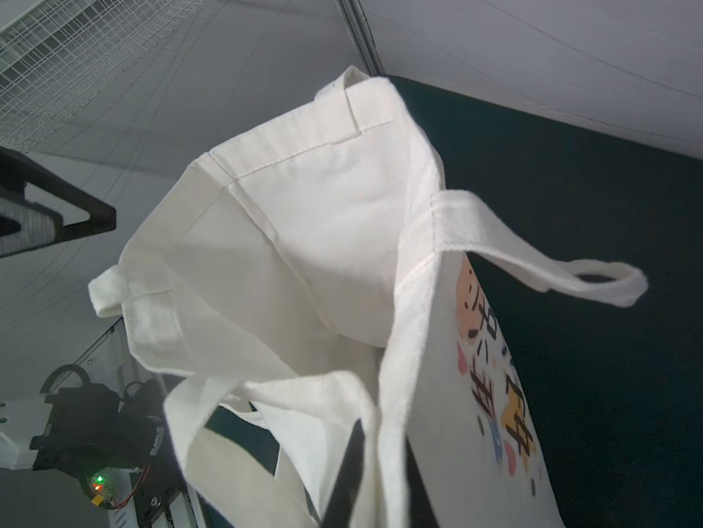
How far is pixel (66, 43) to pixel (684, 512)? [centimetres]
~86.5 cm
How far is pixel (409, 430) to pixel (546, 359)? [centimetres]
~34.7 cm
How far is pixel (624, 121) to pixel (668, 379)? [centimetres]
~31.9 cm
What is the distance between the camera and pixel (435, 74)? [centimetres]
~63.9 cm
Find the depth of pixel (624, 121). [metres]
~0.427 m
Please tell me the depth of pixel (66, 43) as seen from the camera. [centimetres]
~47.9 cm
